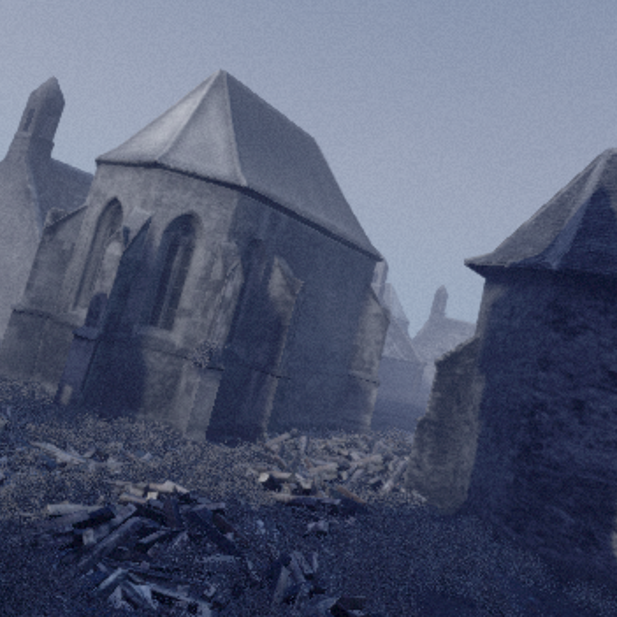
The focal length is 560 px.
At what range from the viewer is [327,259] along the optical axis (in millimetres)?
22134

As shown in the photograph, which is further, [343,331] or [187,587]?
[343,331]

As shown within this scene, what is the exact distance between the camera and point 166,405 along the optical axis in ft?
55.4

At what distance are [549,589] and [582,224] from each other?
8.74 metres

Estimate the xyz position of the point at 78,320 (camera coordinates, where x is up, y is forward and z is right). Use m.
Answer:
(-0.29, 16.95, -7.03)

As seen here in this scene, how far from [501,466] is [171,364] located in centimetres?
934

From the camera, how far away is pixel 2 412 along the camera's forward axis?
13.7 m

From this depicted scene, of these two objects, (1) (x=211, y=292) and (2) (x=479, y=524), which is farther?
(1) (x=211, y=292)

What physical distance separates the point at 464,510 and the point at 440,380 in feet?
11.5

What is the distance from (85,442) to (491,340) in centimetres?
1147

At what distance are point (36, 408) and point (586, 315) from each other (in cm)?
1394

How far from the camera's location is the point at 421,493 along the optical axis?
18.0 meters

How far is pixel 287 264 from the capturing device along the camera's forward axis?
19.6 meters

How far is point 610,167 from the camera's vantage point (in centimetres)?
1718

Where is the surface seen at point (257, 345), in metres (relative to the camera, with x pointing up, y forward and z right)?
(-1.08, 19.15, -1.77)

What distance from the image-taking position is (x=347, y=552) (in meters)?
11.5

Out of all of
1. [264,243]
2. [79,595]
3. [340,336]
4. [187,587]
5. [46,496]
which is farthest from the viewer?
[340,336]

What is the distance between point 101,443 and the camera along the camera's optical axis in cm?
1388

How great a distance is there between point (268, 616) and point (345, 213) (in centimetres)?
1825

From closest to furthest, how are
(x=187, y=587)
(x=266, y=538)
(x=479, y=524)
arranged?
1. (x=187, y=587)
2. (x=266, y=538)
3. (x=479, y=524)

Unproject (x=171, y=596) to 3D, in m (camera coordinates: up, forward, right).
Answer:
(-3.82, 8.39, -1.92)

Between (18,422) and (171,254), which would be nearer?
(18,422)

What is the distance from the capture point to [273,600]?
842 centimetres
